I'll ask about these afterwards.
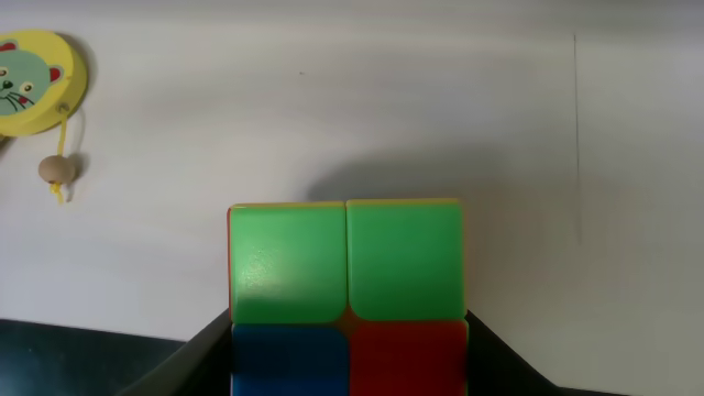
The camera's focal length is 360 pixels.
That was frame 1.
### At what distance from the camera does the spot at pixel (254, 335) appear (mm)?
75 mm

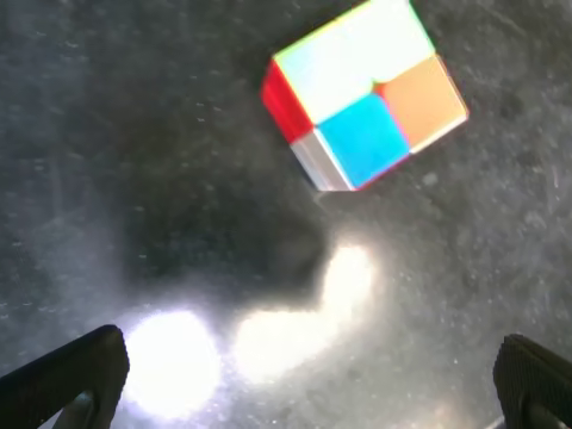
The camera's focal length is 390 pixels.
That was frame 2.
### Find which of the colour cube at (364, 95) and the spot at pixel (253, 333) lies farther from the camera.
the spot at pixel (253, 333)

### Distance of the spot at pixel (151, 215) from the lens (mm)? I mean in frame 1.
143 mm

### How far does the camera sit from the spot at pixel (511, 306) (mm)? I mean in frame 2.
187 mm

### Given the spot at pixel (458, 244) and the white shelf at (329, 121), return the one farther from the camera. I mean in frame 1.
the white shelf at (329, 121)

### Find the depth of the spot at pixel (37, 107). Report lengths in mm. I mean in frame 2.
158 mm

